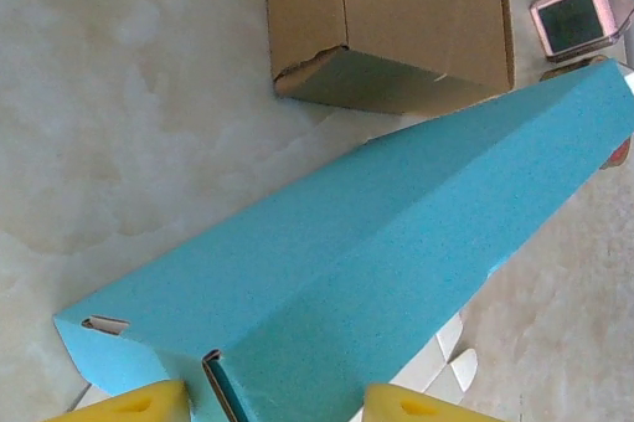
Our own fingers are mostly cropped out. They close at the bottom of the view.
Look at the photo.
Based on this wrist cam shot, is the brown cardboard box at x=388, y=16 left of where the TCP is now? (yes/no)

No

Depth reading at the brown cardboard box at x=388, y=16? Measure in m.

0.233 m

What is the remaining forward travel for the fingers to reach the paper box at x=300, y=302? Measure in m.

0.006 m

how much do we shift the wrist sideways to center the fingers on the paper box at x=300, y=302
Measure in m.

Right 0.004 m

